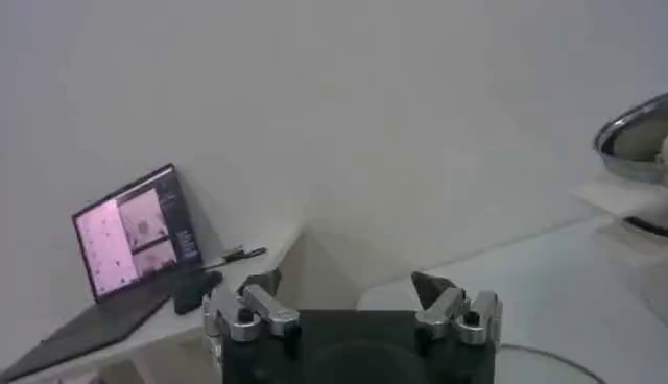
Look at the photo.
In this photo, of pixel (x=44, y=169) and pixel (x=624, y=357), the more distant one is pixel (x=44, y=169).
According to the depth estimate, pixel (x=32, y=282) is 106.2 cm from the camera.
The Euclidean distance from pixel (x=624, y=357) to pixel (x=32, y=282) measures 143.2 cm.
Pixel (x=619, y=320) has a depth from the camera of 43.2 cm.
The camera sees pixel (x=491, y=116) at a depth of 65.2 cm.
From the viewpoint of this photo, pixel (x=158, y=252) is 83.7 cm away.
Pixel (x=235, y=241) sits 85.3 cm from the camera.
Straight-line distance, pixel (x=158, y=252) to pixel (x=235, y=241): 18.7 cm.
